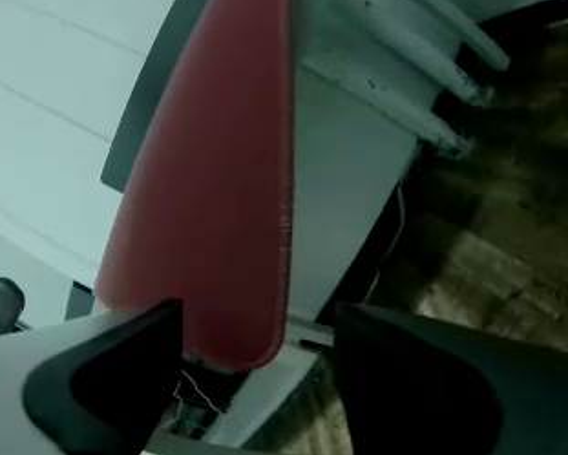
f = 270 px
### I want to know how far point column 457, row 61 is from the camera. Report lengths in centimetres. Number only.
95.3

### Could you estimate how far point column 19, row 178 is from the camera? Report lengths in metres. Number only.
0.818

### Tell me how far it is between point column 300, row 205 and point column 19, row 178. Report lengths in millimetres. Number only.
1147

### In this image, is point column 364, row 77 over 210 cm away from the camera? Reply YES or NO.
NO

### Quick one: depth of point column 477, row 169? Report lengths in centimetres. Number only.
88.8

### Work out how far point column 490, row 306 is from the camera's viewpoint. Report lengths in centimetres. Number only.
69.5

